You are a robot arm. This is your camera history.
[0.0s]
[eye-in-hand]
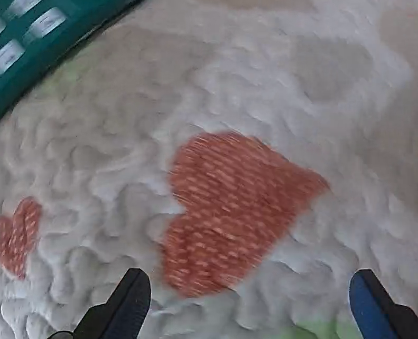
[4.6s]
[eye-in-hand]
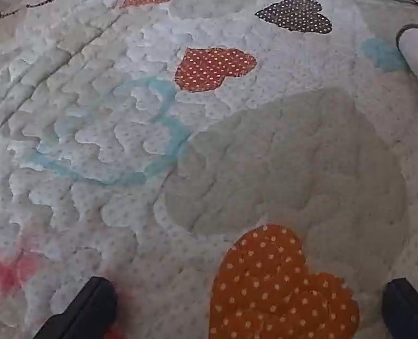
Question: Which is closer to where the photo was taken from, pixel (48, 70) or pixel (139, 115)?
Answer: pixel (139, 115)

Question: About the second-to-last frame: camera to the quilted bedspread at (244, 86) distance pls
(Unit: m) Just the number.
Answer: 0.202

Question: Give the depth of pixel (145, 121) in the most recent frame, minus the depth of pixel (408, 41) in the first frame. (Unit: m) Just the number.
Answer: -0.037

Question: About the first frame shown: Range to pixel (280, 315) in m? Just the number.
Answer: 0.134

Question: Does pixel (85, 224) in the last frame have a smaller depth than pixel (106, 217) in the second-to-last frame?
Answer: yes

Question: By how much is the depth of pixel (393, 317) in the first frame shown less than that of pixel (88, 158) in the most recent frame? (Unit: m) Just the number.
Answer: 0.086

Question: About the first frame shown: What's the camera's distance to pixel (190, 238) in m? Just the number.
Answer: 0.159

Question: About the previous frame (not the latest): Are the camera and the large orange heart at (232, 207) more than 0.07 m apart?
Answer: yes

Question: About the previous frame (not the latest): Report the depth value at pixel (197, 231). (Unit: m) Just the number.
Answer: 0.160

